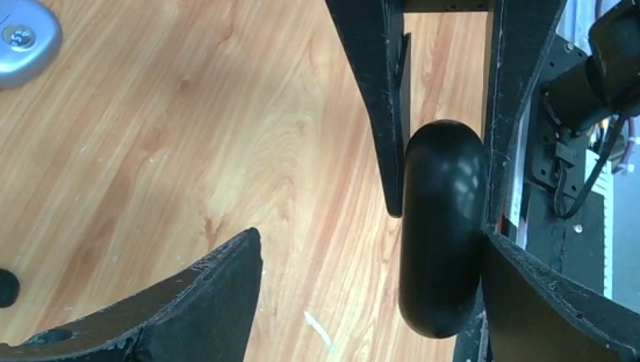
1. Which sits closer to the camera, point (205, 288) or point (438, 268), in this frame? Tell me briefly.
That would be point (205, 288).
2. In terms of depth, which comes first from the camera: point (379, 0) or point (130, 14)? Tell me briefly.
The closer one is point (379, 0).
3. Give the depth of point (566, 226) relative to the camera. Tell me briefly.
It's 46.3 centimetres away.
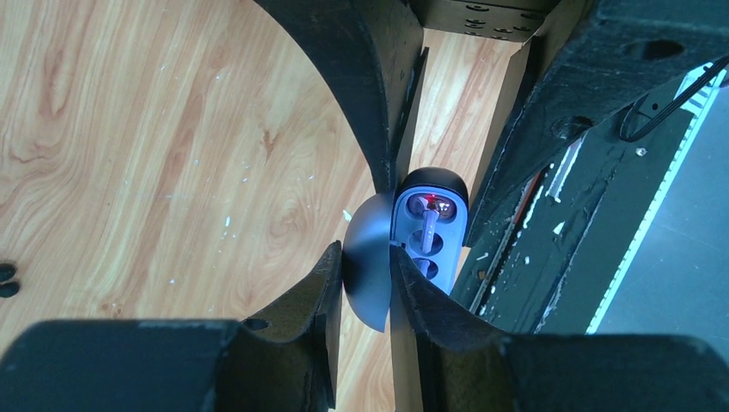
4. In terms of depth, which comes first from the camera: point (49, 243) or point (377, 181)? Tell me briefly.
The closer one is point (377, 181).
5. Give the depth of point (251, 144) relative to the camera. Tell me briefly.
It's 30.3 centimetres away.
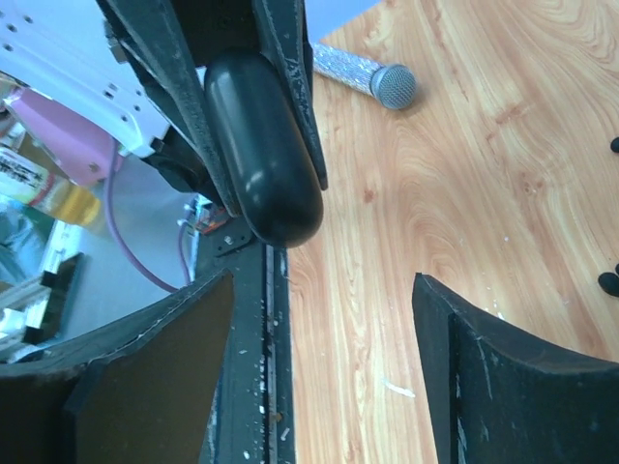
6. In terms of depth, which comes first from the camera: point (36, 57) or point (270, 77)? Tell me briefly.
The closer one is point (270, 77).
7. Give the depth of point (40, 79) relative to the camera. Tell me briefly.
It's 41.8 centimetres away.
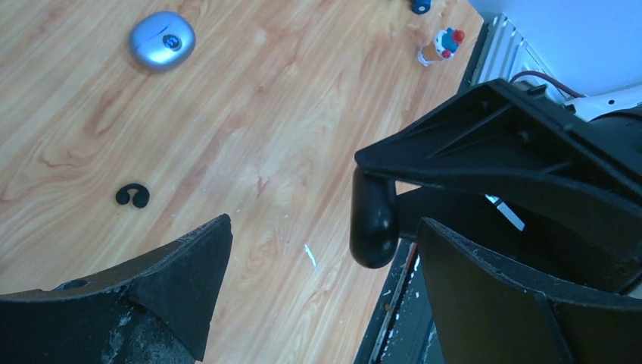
8. In terms of depth, which comes first from the camera: point (114, 240) or point (119, 295)? Tell me briefly.
The closer one is point (119, 295).
9. Give the depth of point (608, 265) relative to the camera. Tell me briefly.
It's 13.8 centimetres away.
